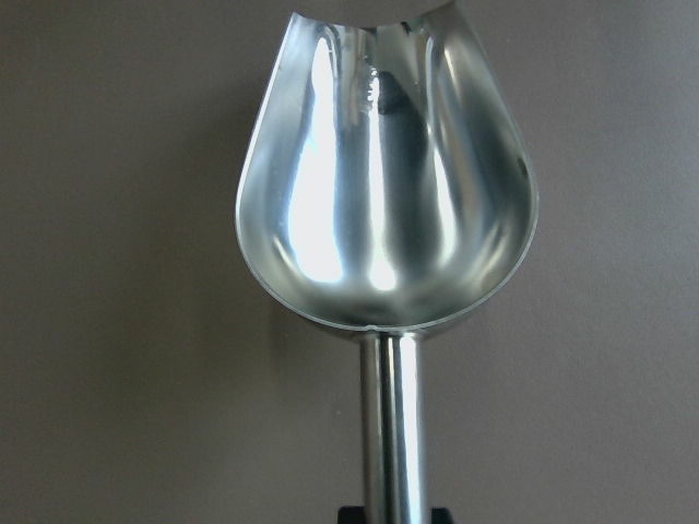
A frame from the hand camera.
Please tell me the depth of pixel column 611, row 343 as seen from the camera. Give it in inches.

8.6 inches

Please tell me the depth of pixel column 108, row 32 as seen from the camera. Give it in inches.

9.6 inches

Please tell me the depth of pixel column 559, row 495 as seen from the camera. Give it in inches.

8.4 inches

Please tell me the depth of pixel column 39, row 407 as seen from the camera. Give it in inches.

8.9 inches

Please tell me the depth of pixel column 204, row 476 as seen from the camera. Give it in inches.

8.6 inches

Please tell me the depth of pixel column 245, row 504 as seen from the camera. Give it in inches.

8.5 inches

